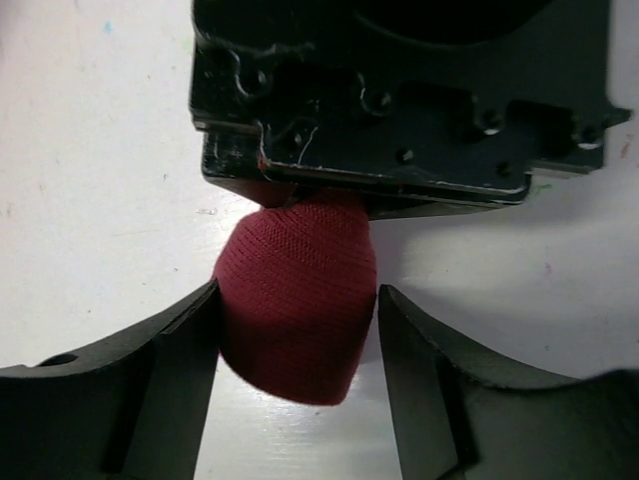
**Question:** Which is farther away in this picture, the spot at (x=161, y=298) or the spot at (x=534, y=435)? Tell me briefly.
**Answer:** The spot at (x=161, y=298) sits farther back.

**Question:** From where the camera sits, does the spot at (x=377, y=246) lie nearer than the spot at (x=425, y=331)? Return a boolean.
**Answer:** false

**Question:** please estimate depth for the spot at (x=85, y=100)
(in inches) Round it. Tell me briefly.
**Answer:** It's roughly 9 inches from the lens.

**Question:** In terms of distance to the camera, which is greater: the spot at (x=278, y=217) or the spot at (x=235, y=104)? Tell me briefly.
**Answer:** I'd go with the spot at (x=278, y=217).

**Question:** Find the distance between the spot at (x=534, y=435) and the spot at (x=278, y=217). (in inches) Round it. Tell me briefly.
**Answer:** Just about 3 inches.

